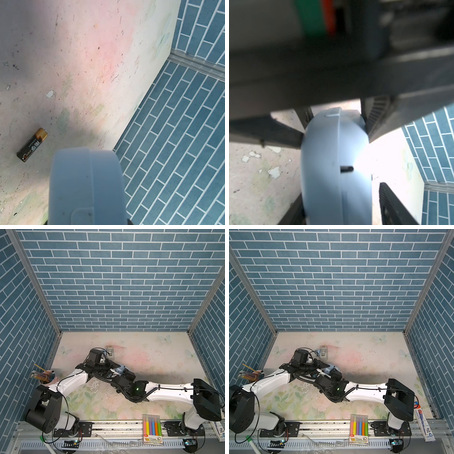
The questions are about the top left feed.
Question: depth from camera for the battery at (32, 144)
A rough figure will do.
Answer: 20 centimetres

Question: Which of the two, point (122, 40) or point (11, 177), is further from the camera?
Answer: point (122, 40)

Question: Report the depth value at point (151, 107). A rough figure will do.
Answer: 78 centimetres

